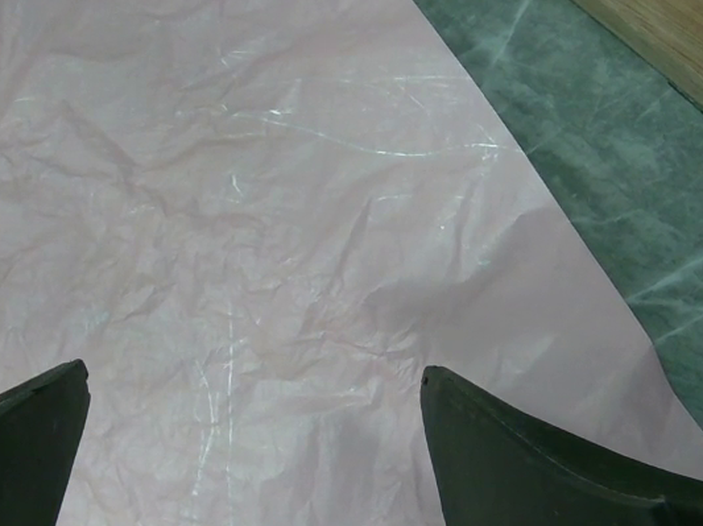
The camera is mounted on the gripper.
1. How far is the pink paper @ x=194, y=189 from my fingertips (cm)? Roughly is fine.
17 centimeters.
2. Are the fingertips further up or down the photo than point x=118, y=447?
Up.
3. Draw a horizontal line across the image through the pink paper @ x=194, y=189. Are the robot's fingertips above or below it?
Below.
